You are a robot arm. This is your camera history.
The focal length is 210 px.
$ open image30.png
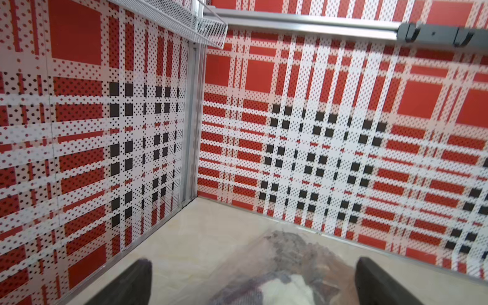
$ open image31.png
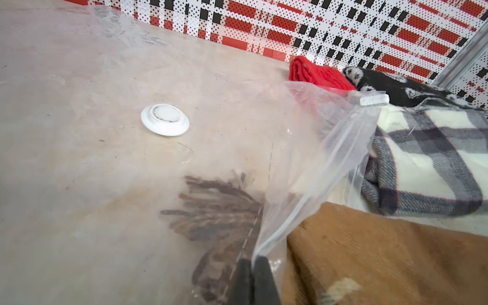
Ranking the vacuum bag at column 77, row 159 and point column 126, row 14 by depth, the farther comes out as point column 126, row 14.
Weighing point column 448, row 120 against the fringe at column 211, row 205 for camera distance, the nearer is the fringe at column 211, row 205.
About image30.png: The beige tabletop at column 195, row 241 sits 449 mm from the camera.
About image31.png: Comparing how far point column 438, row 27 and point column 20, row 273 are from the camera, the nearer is point column 20, row 273.
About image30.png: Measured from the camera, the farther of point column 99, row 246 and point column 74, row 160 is point column 99, row 246.
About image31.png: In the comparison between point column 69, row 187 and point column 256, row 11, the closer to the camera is point column 69, row 187.
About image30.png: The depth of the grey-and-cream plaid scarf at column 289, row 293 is 266 mm.
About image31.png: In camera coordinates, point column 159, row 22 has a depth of 506 mm.
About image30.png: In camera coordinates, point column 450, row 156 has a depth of 457 mm.
